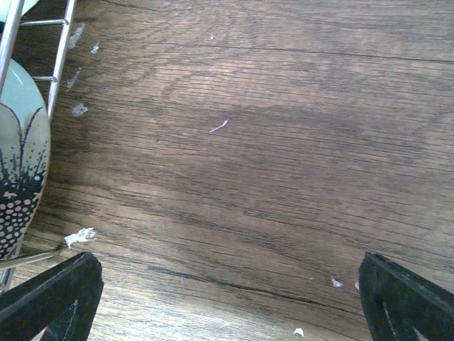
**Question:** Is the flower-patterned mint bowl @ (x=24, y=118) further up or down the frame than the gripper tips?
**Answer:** Up.

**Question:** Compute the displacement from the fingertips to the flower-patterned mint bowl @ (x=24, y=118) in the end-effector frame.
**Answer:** Left 8 cm, up 4 cm, forward 3 cm.

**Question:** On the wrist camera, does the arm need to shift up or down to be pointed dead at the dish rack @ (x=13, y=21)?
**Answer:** Up.

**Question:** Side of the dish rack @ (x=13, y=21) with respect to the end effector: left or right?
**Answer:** Left.

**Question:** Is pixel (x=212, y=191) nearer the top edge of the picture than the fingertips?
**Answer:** Yes.

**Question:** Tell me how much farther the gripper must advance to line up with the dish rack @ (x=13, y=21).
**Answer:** Approx. 4 cm.

